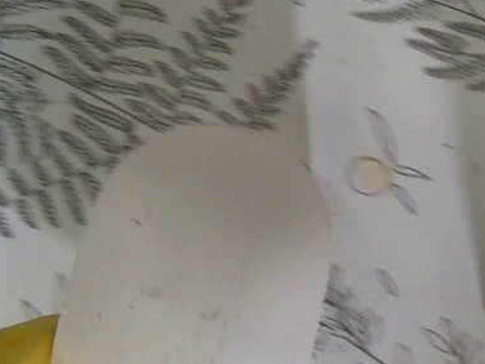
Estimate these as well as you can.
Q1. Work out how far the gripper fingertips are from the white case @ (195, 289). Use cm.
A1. Approximately 2.2 centimeters.

